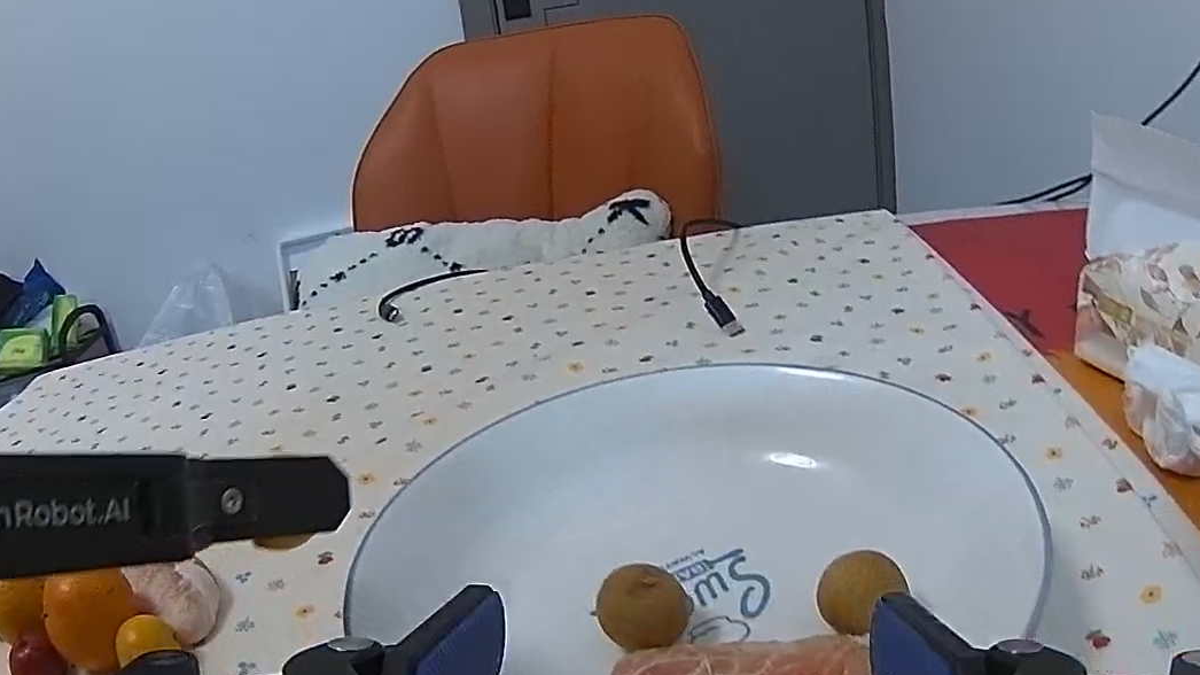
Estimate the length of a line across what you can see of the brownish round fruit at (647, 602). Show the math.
Actual span ≈ 2.5 cm
Endpoints: (611, 639), (673, 577)
Span in pixels = √((673 - 611)² + (639 - 577)²) = 88 px
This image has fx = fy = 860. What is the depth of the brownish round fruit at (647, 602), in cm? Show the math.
Distance from the camera = focal length × actual span / span in pixels = 860 × 2.5 / 88 = 24.4 cm
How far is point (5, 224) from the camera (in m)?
1.570
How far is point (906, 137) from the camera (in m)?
1.741
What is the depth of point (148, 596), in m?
0.280
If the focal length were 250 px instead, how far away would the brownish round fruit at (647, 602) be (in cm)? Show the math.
Distance from the camera = focal length × actual span / span in pixels = 250 × 2.5 / 88 = 7.1 cm
